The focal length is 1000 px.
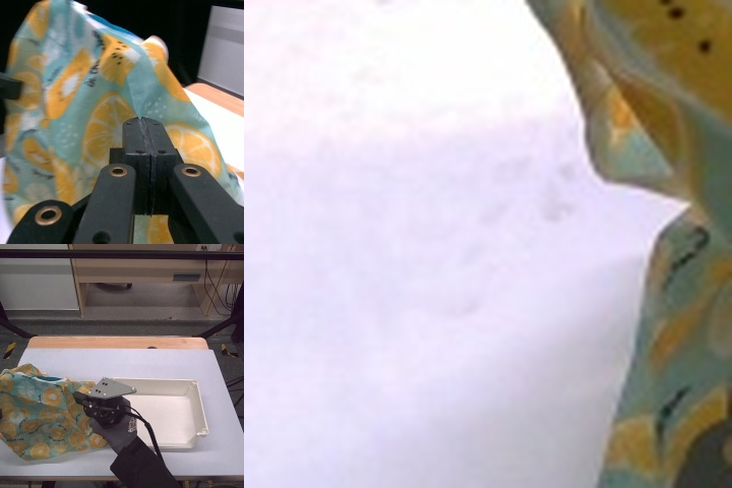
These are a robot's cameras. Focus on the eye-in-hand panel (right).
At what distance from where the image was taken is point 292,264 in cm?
36.4

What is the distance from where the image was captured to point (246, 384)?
32.9 cm

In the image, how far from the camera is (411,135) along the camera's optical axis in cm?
41.0

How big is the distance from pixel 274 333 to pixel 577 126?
0.141 metres

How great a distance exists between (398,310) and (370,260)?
1.03 inches

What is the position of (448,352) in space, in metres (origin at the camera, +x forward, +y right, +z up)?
(0.328, -0.010, -0.034)

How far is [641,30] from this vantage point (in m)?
0.097

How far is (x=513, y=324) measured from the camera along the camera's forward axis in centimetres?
33.4

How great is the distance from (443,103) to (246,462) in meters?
0.173

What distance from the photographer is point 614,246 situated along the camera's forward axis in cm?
35.5

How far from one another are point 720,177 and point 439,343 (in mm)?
227

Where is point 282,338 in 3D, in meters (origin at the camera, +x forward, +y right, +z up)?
(0.340, -0.060, -0.029)

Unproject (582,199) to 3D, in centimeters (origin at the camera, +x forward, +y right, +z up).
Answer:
(37.4, 3.5, 1.6)

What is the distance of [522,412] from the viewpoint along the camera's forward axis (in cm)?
30.8

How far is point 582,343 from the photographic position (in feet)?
1.067

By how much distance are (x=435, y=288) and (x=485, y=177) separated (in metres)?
0.057

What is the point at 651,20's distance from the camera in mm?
96
